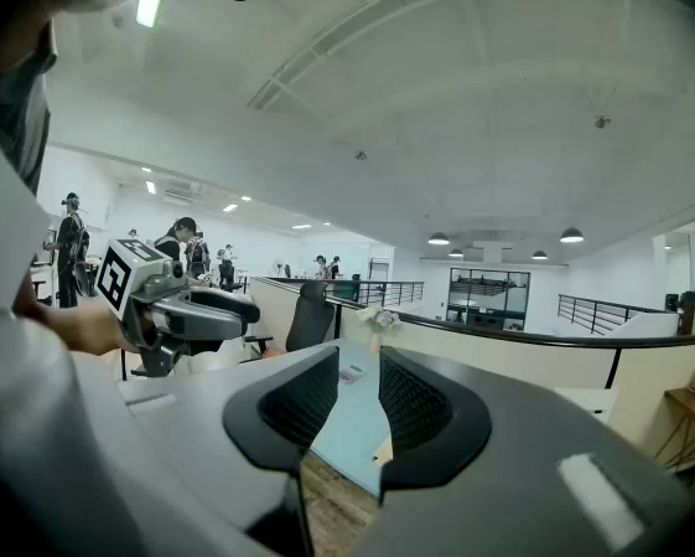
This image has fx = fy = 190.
table visible?
Yes.
